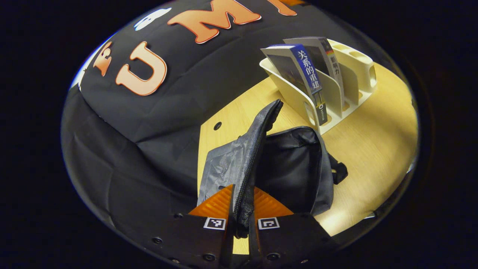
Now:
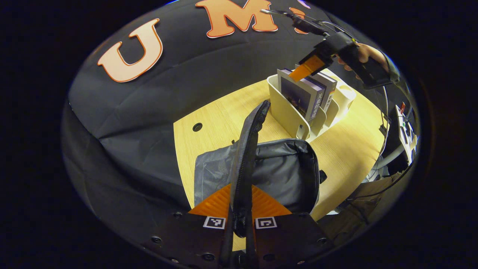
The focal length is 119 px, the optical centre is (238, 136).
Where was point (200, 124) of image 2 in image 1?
[220, 123]
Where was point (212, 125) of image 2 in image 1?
[229, 122]
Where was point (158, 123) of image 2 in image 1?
[188, 126]
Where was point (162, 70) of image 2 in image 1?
[175, 81]
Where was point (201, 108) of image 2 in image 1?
[223, 108]
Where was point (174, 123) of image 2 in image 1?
[202, 125]
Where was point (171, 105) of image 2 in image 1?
[193, 109]
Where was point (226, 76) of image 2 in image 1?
[236, 73]
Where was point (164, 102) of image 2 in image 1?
[186, 107]
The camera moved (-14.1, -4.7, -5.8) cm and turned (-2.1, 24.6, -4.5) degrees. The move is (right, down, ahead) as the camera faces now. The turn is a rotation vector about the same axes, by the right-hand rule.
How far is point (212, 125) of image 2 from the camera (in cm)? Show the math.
In image 1: (229, 122)
Lens distortion: small
Corrected for the turn = (229, 122) rotated by (2.1, -24.6, 4.5) degrees = (174, 112)
Disparity in x = 174 - 212 = -38 px
Pixels from centre = 174 - 238 = -64 px
Depth = (focal length * move right - pixels from centre * move ahead) / disparity = (119 * (-14.1) - (-64) * (-5.8)) / (-38) = (-1677.9 - 371.2) / (-38) = -2049.1 / (-38) = 53.9 cm
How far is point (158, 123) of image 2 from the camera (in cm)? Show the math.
In image 1: (188, 126)
Lens distortion: too large to triangulate
Depth by eye ~ 57.2 cm
